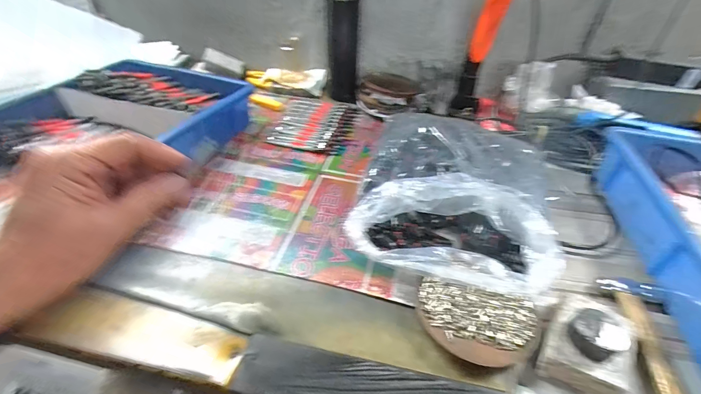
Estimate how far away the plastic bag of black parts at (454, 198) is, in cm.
41.2
